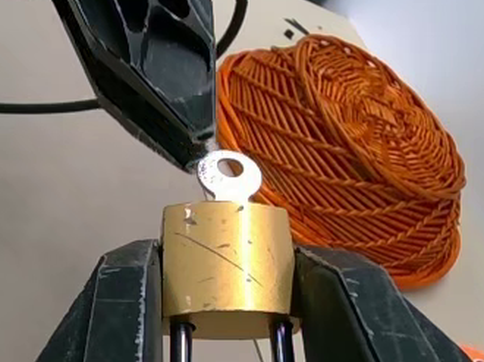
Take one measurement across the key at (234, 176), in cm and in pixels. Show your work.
Physical span ≈ 1.3 cm
Opposite edges: (196, 172), (262, 179)
Apparent span = √((262 − 196)² + (179 − 172)²) = 66 px
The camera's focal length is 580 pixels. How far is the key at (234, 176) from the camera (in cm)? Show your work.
Depth = focal length × physical span / apparent span = 580 × 1.3 / 66 = 11.4 cm
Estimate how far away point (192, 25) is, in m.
0.116
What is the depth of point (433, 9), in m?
0.761
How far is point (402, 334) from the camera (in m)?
0.070
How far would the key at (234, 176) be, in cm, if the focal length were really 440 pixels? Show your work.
Depth = focal length × physical span / apparent span = 440 × 1.3 / 66 = 8.7 cm
